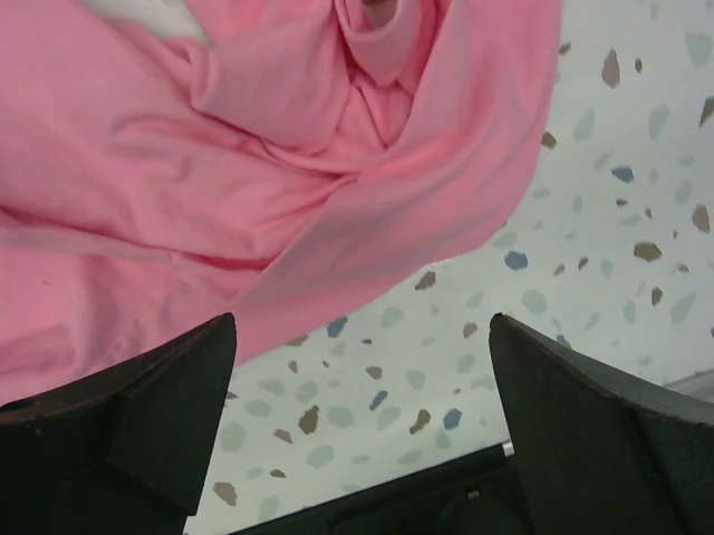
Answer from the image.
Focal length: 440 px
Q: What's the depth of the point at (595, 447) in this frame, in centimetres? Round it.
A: 8 centimetres.
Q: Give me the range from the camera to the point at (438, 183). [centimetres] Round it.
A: 24 centimetres.
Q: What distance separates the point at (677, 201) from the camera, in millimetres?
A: 282 millimetres.
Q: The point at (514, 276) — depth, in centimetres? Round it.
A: 28 centimetres.
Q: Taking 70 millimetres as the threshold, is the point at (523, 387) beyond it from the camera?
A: Yes.
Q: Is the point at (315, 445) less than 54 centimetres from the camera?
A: Yes.
